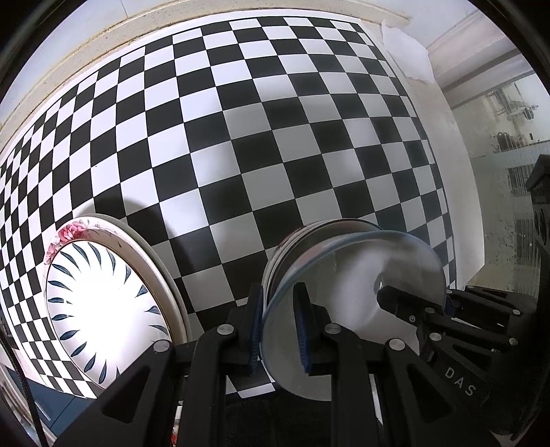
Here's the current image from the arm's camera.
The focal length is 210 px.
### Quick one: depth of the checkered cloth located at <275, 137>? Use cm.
20.3

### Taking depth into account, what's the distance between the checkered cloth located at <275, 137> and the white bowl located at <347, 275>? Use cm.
15.1

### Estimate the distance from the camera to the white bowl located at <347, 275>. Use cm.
16.1

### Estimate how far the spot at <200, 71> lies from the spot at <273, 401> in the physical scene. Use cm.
41.8

